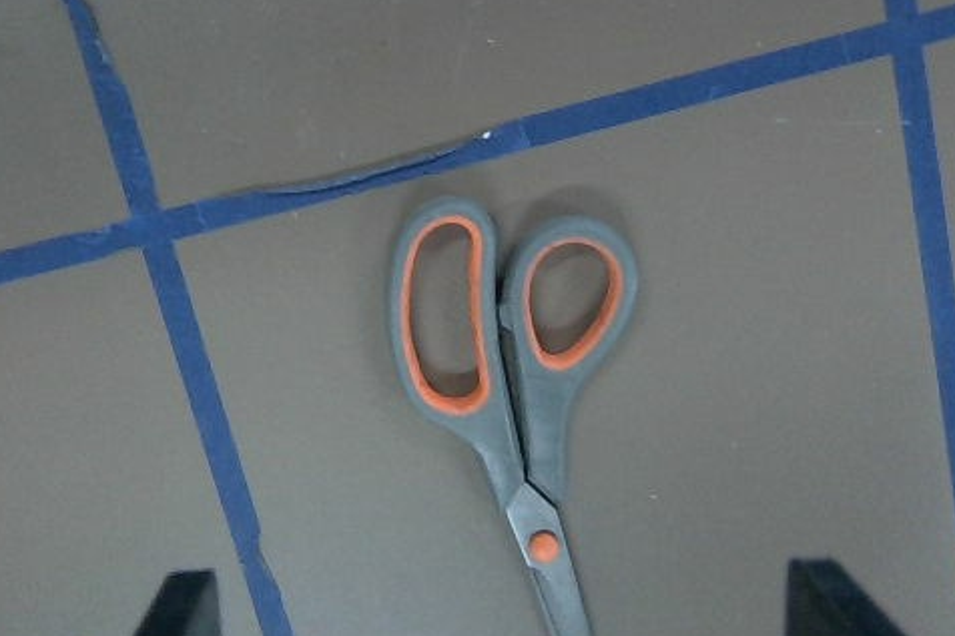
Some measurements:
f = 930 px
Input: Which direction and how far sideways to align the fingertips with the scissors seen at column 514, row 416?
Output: 0.015 m to the right
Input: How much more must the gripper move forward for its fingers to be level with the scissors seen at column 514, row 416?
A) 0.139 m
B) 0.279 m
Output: A
